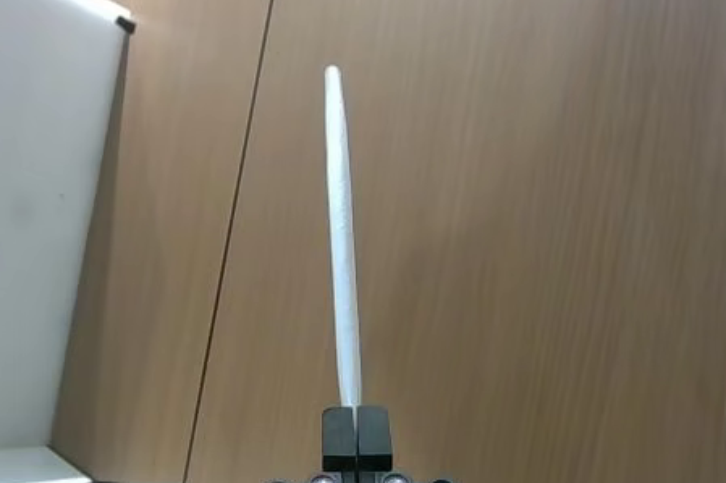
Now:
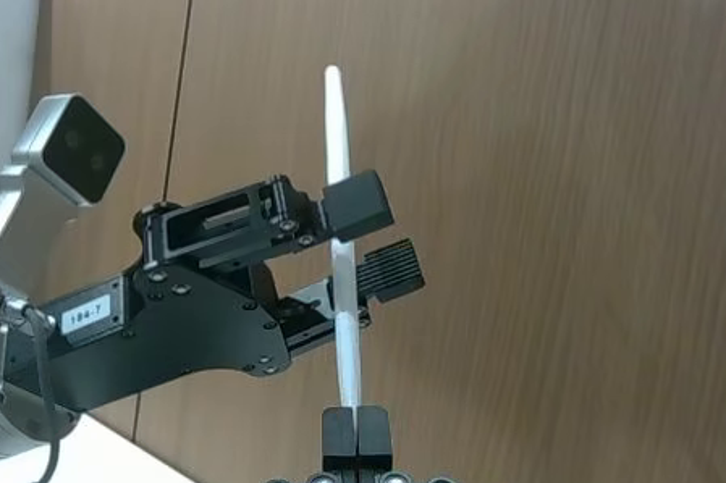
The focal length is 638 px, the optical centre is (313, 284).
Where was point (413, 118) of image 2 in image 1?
[454, 246]
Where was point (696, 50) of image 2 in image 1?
[718, 206]
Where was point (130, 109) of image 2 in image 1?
[188, 215]
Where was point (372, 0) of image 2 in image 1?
[418, 136]
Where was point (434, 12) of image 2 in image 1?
[474, 151]
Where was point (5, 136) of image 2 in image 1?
[70, 232]
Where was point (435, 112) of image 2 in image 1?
[475, 242]
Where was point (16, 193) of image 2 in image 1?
moved
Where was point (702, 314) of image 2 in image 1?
out of view
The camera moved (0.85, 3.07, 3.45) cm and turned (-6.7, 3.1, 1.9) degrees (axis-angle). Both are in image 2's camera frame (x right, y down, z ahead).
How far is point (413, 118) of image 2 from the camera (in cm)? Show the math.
Same point in image 1: (454, 246)
Lens distortion: small
Corrected for the turn = (454, 246) rotated by (6.7, -3.1, -1.9) degrees = (417, 167)
Parallax in y = 167 - 118 = 49 px
Pixels from centre = 167 - 284 = -117 px
Depth = (focal length * move down - pixels from centre * move ahead) / parallax = (638 * 3.07 - (-117) * 3.45) / 49 = (1958.66 - (-403.65)) / 49 = 2362.31 / 49 = 48.2 cm
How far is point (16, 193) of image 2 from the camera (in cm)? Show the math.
Same point in image 1: it moved, so can't triangulate
Depth by eye ≈ 29.0 cm
